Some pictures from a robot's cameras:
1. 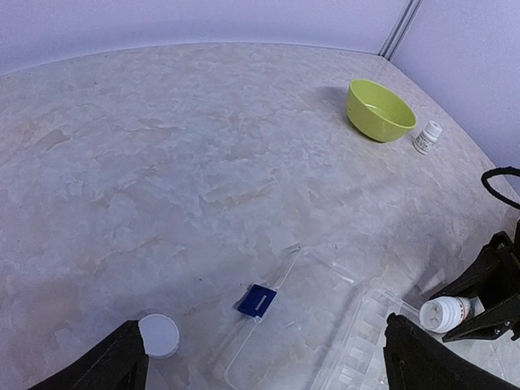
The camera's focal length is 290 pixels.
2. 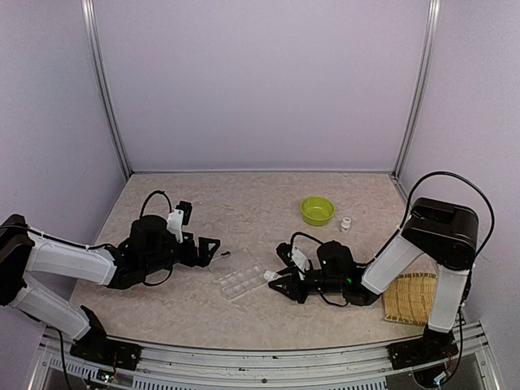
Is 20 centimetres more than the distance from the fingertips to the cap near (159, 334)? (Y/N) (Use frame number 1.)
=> Y
